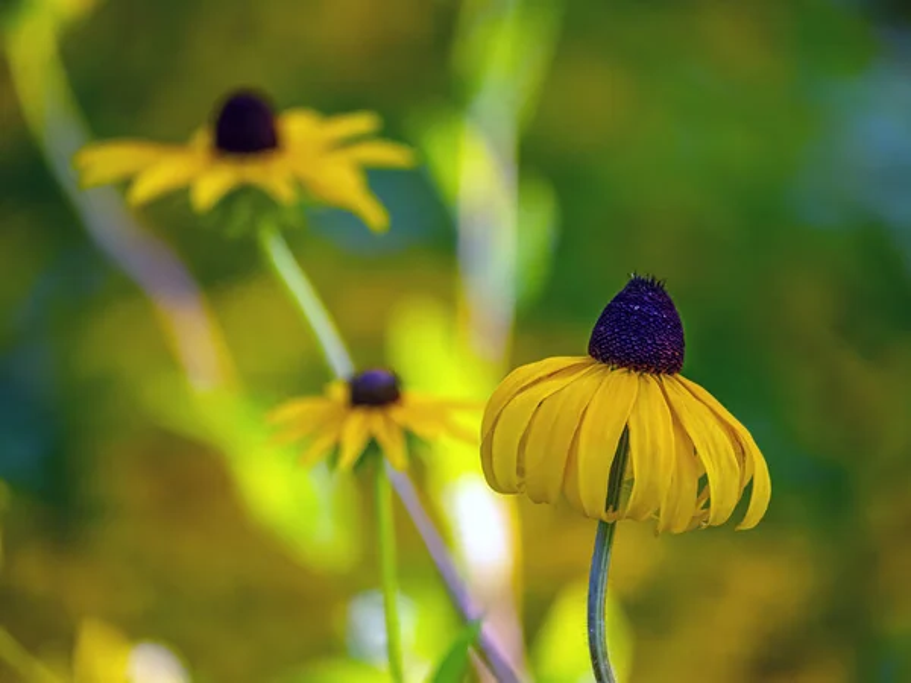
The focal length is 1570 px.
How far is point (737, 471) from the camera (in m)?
0.231
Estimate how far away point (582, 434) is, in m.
0.227
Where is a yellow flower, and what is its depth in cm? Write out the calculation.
Position in the image: (257, 158)
Edges: (75, 161), (412, 158)
Span in pixels = sqrt((412 - 75)**2 + (161 - 158)**2) = 337 px
Actual span ~ 7.8 cm
Depth = focal length * actual span / span in pixels = 1570 * 7.8 / 337 = 36.3 cm
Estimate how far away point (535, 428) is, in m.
0.230
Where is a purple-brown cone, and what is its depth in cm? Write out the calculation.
Position in the image: (639, 330)
Edges: (633, 275), (646, 371)
Span in pixels = sqrt((646 - 633)**2 + (371 - 275)**2) = 97 px
Actual span ~ 1.5 cm
Depth = focal length * actual span / span in pixels = 1570 * 1.5 / 97 = 24.3 cm
